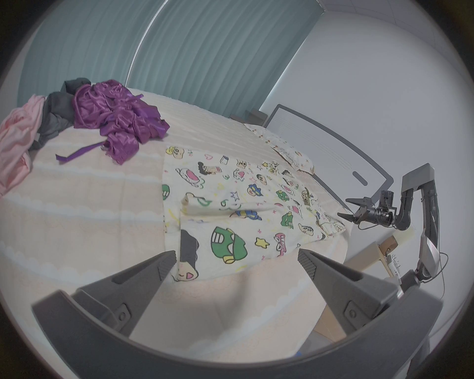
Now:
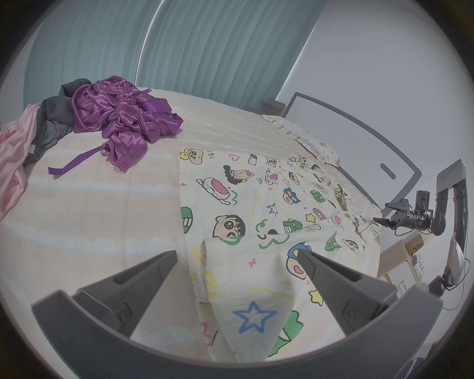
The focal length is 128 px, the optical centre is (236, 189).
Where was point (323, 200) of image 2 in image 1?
[288, 199]
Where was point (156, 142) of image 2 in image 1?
[146, 143]
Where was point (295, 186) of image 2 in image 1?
[261, 184]
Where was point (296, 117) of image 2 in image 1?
[276, 127]
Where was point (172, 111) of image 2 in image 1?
[161, 117]
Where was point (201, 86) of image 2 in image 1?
[188, 92]
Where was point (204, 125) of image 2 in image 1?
[188, 131]
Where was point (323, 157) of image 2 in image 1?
[297, 165]
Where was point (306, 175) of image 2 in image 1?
[275, 178]
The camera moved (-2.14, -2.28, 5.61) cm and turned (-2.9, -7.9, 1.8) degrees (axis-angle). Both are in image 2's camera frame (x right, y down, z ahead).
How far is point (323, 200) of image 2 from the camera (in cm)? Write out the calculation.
In image 1: (288, 199)
Lens distortion: too large to triangulate
Depth ≈ 30.6 cm
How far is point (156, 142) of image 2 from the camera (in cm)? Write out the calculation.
In image 1: (146, 143)
Lens distortion: too large to triangulate
Depth ≈ 21.9 cm
